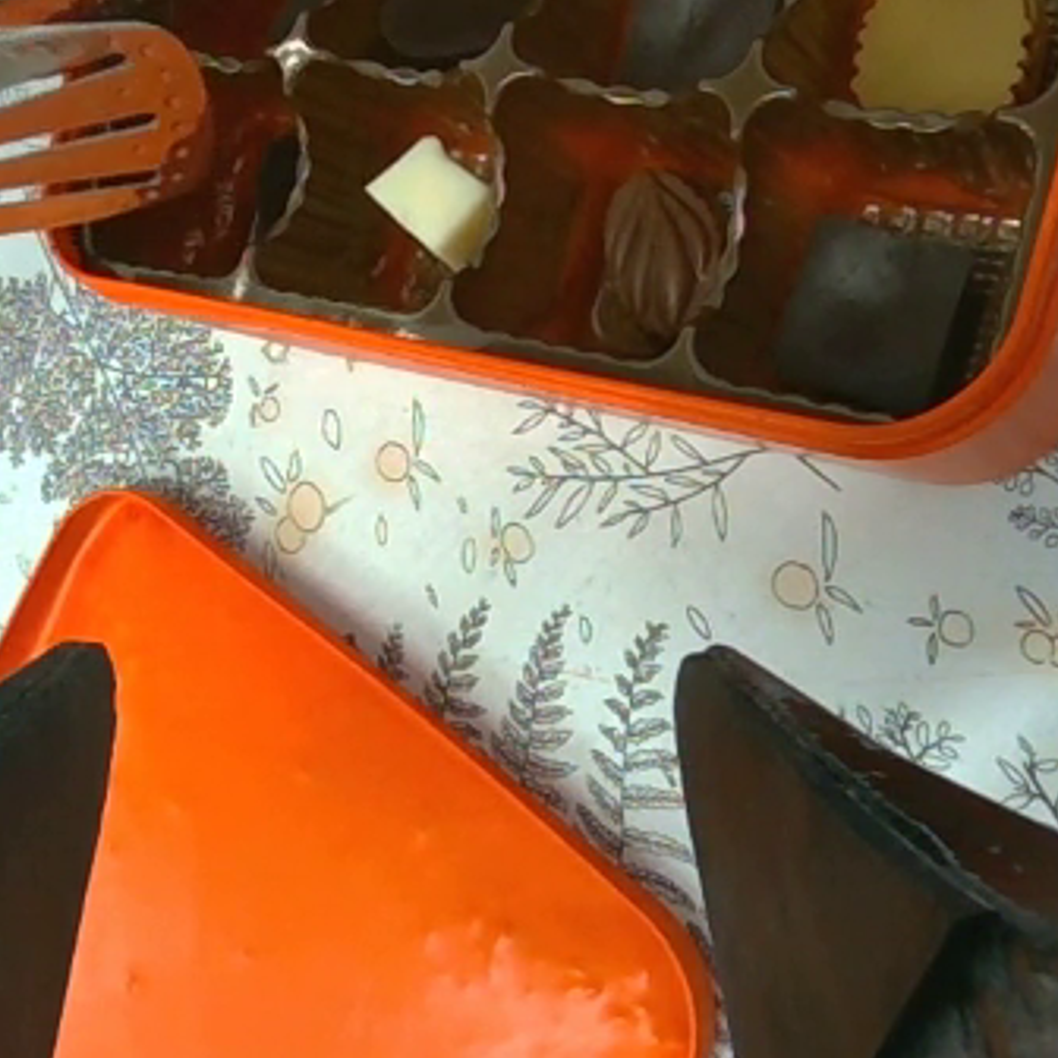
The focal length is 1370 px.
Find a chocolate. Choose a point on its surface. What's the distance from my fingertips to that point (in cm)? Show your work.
Where the fingertips would meet: pixel (393, 675), depth ≈ 14.9 cm
Chocolate: pixel (873, 332), depth ≈ 21.5 cm
Ahead = object depth - fingertip depth = 21.5 - 14.9 = 6.6 cm
Right of the fingertips ≈ 7.6 cm
Down from the fingertips ≈ -4.6 cm
Straight-line distance = √(ahead² + right² + down²) = √(6.6² + 7.6² + (-4.6)²) = 11.1 cm
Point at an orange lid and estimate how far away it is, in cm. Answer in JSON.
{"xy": [382, 1040], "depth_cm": 27.7}
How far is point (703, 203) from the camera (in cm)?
23.7
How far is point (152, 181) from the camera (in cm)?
24.4
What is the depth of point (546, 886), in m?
0.260
